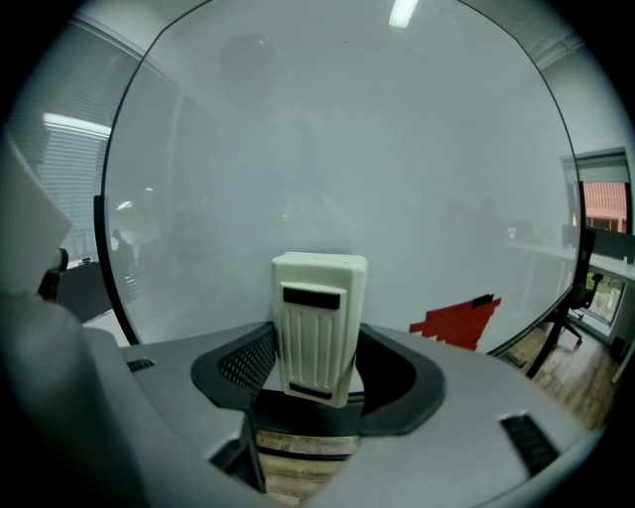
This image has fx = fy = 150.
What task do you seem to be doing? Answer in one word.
Wiping
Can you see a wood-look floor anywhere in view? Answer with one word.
Yes
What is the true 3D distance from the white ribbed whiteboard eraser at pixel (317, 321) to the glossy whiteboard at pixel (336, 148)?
11.4 cm
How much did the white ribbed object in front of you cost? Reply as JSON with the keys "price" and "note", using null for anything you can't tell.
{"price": null, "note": "The price can't be told from the photo."}
